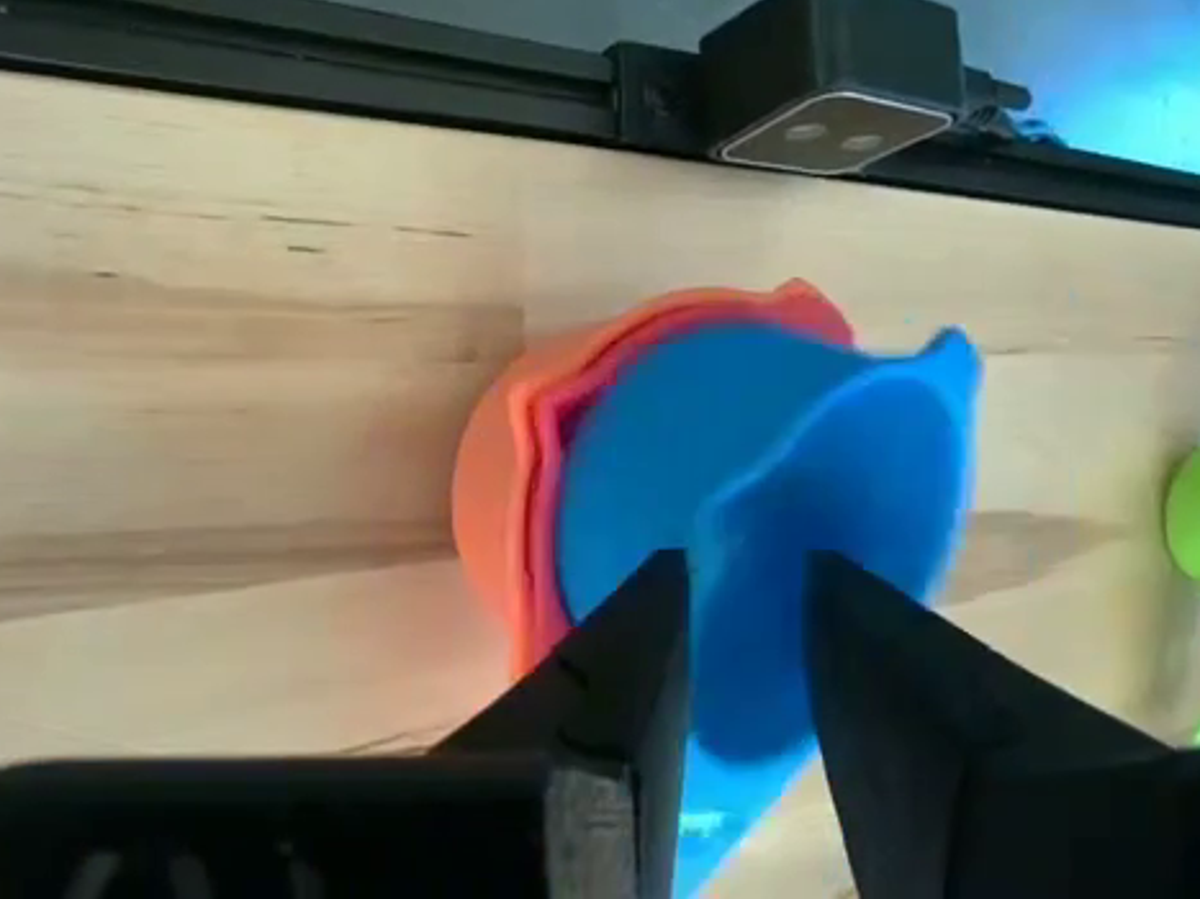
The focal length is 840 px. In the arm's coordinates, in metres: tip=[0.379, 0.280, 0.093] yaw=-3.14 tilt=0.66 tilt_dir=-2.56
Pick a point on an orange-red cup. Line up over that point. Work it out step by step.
Orange-red cup: pixel (499, 489)
Spot straight below the gripper: (481, 514)
Error right in the image ~ -0.012 m (measured parallel to the ground, though from here the point appears right of the landing spot)
Error up in the image ~ 0.009 m
Image right, in the arm's axes = (cos(yaw), sin(yaw)) = (cos(-3.14), sin(-3.14)) = (-1.000, -0.002)
Image up, in the arm's axes = (-sin(yaw), cos(yaw)) = (0.002, -1.000)
Move = error right * image right + error up * image up = -0.012 * (-1.000, -0.002) + 0.009 * (0.002, -1.000) = (0.012, -0.009) m
Goal = tip + move = (0.379, 0.280) + (0.012, -0.009) = (0.391, 0.271) m
Distance to move = sqrt(0.012**2 + (-0.009)**2) = 0.015 m
Already lined up (within 0.02 m)? 0.015 < 0.02, so yes
